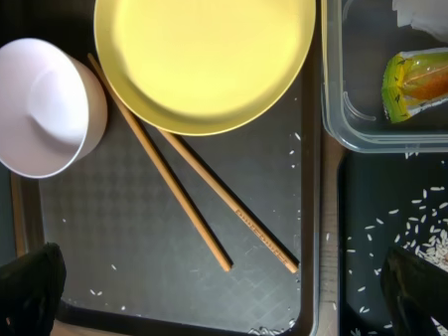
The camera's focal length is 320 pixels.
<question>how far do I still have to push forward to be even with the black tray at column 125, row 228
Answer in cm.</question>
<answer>19.0 centimetres</answer>
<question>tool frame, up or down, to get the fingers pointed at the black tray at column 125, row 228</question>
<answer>down</answer>
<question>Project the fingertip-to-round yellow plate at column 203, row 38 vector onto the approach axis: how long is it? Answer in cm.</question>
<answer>22.1 centimetres</answer>
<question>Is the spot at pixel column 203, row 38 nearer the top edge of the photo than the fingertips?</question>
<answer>yes</answer>
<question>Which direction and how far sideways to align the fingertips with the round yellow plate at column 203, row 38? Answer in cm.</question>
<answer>left 1.5 centimetres</answer>
